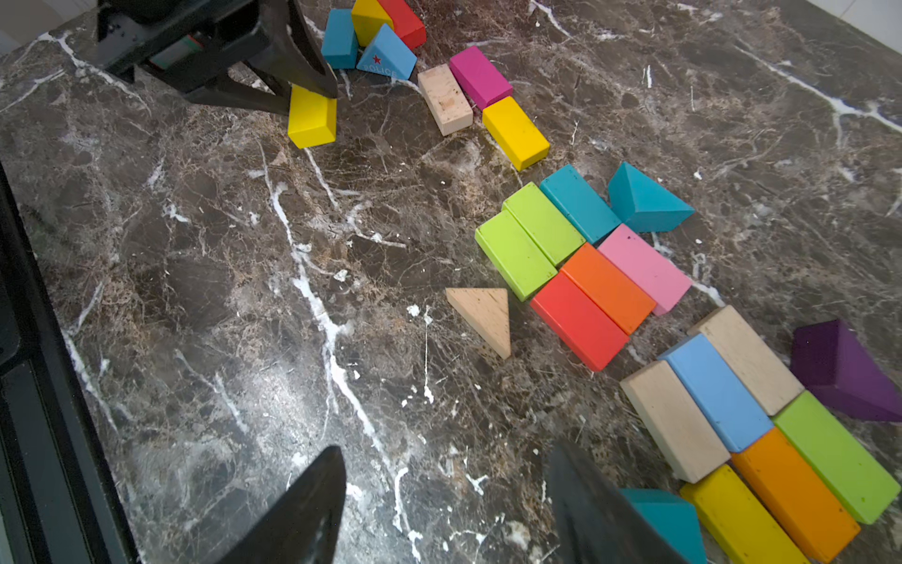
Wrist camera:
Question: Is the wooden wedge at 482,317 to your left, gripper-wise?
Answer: Nope.

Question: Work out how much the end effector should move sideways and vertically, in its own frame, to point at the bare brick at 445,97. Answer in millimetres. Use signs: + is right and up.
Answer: (-6, +98)

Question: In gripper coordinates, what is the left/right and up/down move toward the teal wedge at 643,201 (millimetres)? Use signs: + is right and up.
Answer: (+134, +35)

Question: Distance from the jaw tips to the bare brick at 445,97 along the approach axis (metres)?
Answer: 0.252

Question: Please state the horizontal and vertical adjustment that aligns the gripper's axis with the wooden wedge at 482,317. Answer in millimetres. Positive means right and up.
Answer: (+20, -22)

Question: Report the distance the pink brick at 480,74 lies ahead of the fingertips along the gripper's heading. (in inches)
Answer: 10.5

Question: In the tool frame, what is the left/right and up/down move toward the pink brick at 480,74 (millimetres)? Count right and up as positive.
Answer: (+25, +114)

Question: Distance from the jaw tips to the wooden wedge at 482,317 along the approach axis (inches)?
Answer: 4.2

